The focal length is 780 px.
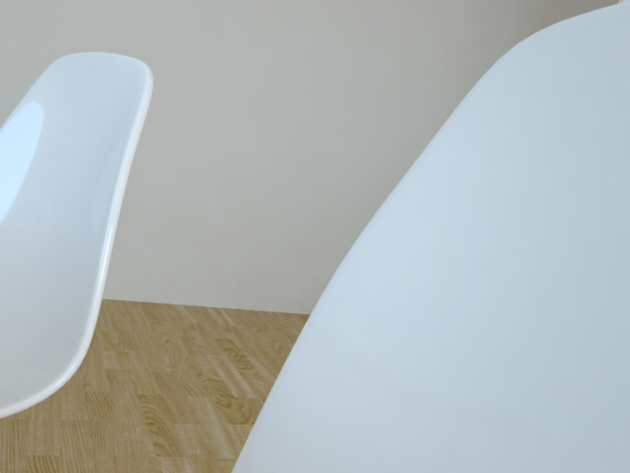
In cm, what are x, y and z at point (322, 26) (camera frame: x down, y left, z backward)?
(-99, -4, -365)

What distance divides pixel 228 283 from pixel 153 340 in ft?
2.55

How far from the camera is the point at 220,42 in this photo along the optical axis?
350 cm

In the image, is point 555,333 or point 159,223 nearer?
point 555,333

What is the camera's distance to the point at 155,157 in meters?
3.49

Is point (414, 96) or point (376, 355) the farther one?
point (414, 96)

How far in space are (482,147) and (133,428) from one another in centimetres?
186

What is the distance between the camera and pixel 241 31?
3.52m

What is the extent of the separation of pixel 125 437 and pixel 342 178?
6.70 feet

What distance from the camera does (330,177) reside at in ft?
12.4

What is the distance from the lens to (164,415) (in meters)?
2.22

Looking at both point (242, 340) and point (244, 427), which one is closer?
point (244, 427)

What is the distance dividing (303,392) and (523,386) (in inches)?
6.5

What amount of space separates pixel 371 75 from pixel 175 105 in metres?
0.97

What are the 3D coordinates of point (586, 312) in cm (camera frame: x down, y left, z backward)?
(3, -11, -32)

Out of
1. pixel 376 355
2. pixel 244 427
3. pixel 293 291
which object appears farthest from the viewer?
pixel 293 291

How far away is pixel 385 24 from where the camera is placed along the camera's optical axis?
375 cm

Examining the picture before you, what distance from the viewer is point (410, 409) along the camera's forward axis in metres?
0.40

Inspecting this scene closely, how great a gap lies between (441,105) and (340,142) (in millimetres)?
574

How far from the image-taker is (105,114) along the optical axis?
106 cm

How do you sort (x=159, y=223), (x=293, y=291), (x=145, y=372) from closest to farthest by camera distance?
(x=145, y=372) < (x=159, y=223) < (x=293, y=291)

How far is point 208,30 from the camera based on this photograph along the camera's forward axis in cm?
347

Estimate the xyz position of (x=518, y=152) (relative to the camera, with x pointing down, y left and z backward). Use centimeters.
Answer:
(-4, -10, -39)
